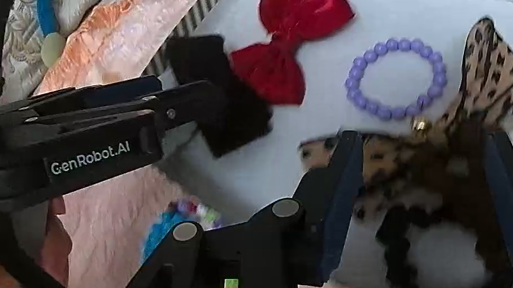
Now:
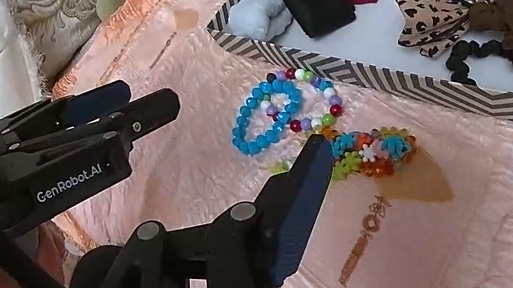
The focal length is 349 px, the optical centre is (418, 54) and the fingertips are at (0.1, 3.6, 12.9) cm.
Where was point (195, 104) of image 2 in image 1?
[105, 217]
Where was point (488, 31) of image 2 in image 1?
[441, 188]
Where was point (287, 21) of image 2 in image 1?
[193, 125]
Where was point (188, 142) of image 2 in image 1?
[100, 263]
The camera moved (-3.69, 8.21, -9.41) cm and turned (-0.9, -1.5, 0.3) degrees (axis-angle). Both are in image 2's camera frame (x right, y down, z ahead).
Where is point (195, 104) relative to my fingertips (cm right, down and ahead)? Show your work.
Match in image 1: (105, 217)
Lens distortion: too large to triangulate
Depth ≈ 27.8 cm
Right of the camera ≈ -21.0 cm
Down from the camera ≈ 4.8 cm
Offset = (right, down, depth) - fingertips = (-21.0, 4.8, 27.8) - (0.1, 3.6, 12.9) = (-21.1, 1.2, 14.9) cm
Is that point where the fingertips would close? no
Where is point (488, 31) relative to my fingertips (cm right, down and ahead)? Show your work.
Match in image 1: (441, 188)
Lens distortion: small
Corrected for the turn = (441, 188) rotated by (0.9, 1.5, -0.3) degrees = (451, 182)
Shift in y = 182 - 31 = 151 px
Pixels from centre = 182 - 54 = 128 px
Depth = (focal length × move down - pixels from centre × move ahead) / shift = (349 × 8.21 - 128 × (-9.41)) / 151 = (2865.29 - (-1204.48)) / 151 = 4069.77 / 151 = 27.0 cm
Right of the camera ≈ 5.6 cm
Down from the camera ≈ -1.8 cm
Offset = (right, down, depth) - fingertips = (5.6, -1.8, 27.0) - (0.1, 3.6, 12.9) = (5.5, -5.4, 14.1) cm
Is that point where the fingertips would close? no
